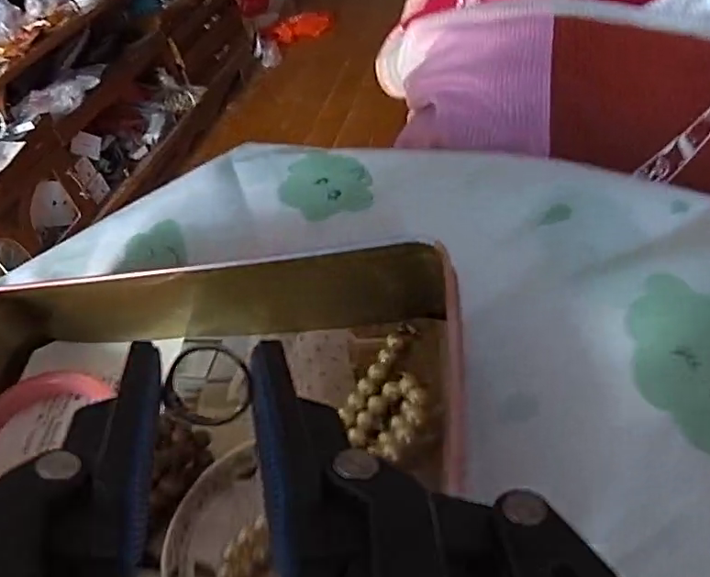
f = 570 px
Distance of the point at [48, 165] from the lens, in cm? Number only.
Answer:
113
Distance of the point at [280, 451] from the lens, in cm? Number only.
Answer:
9
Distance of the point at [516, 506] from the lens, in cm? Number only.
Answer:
8
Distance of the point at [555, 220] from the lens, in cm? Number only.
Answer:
21
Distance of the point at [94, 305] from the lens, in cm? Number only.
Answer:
21
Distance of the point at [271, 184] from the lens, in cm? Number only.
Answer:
28
